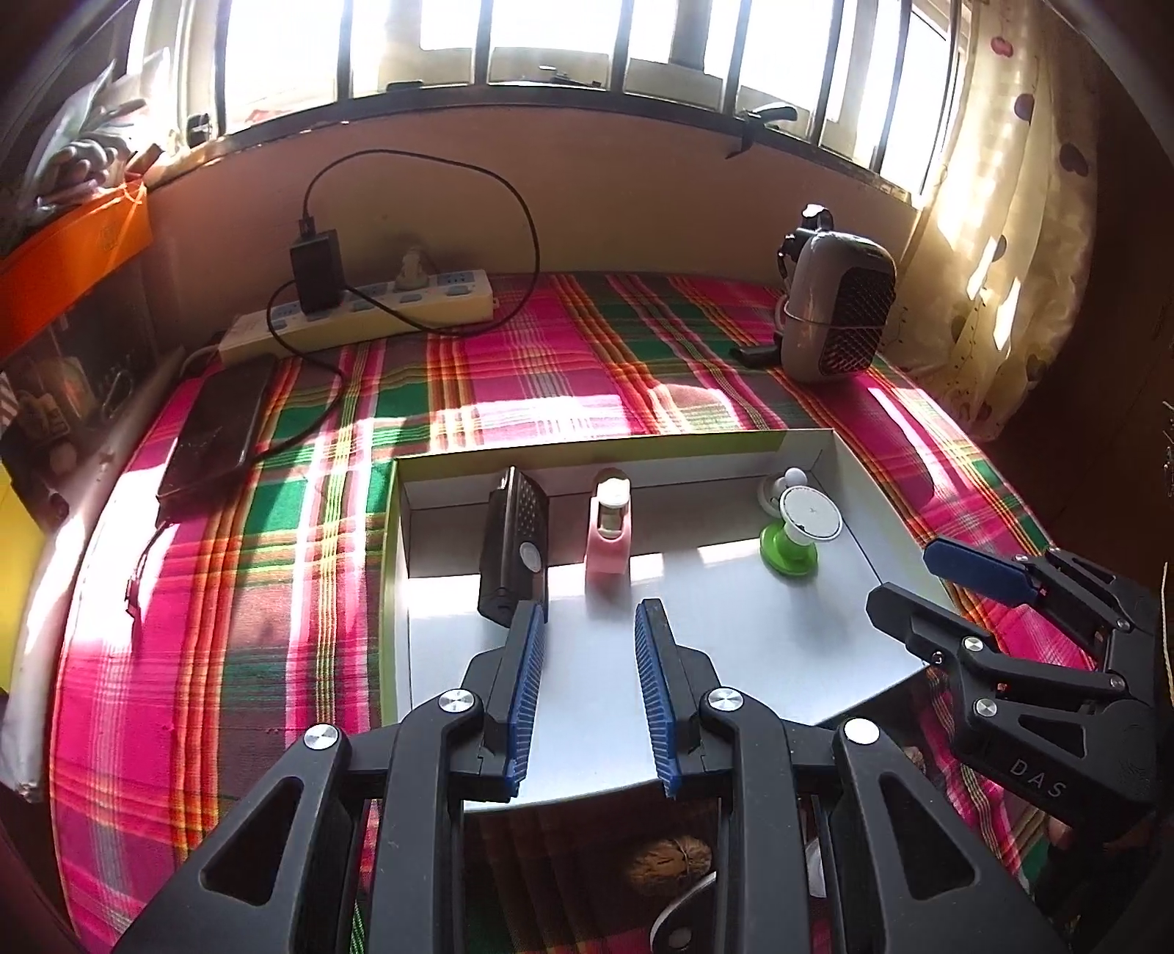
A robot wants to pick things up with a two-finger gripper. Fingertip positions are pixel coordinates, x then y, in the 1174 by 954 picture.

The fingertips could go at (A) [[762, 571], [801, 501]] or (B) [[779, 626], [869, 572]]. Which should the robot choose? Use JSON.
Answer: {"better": "A", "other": "misses"}

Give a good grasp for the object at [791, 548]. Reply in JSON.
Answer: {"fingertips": [[767, 591], [844, 543]]}

